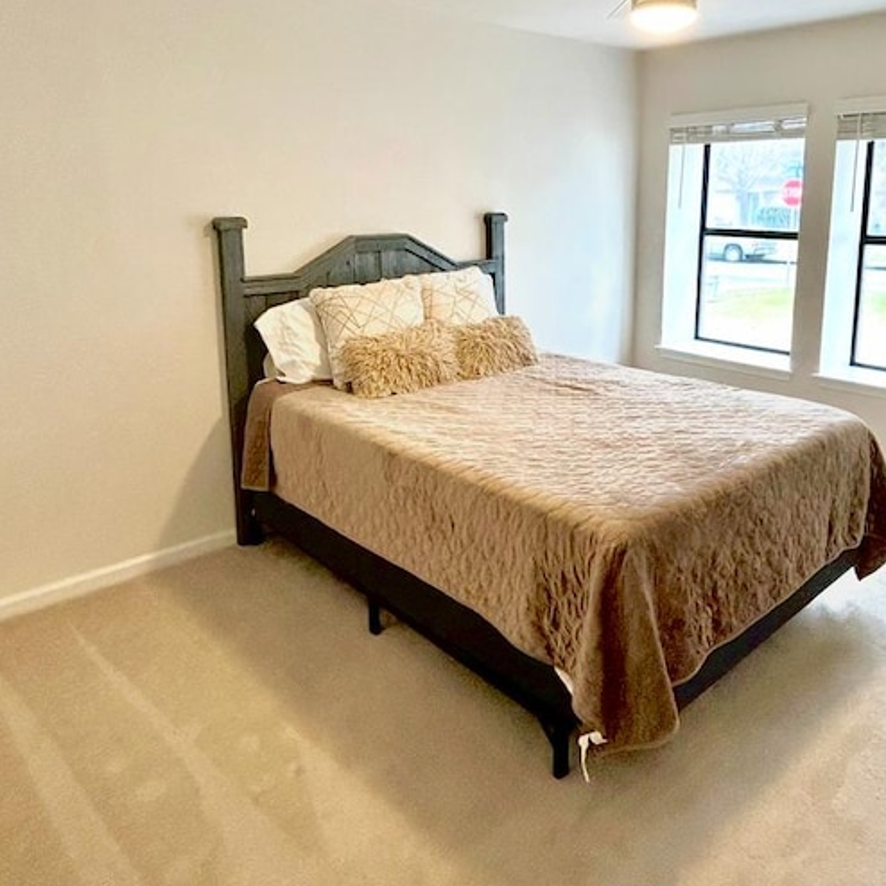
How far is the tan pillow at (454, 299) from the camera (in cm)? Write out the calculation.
Opposite edges: (422, 303), (494, 291)
True size ≈ 35.6 cm
Size in the image = √((494 - 422)² + (303 - 291)²) = 73 px
Focal length ≈ 760 px
Depth = focal length · true size / size in the image = 760 · 35.6 / 73 = 370.6 cm
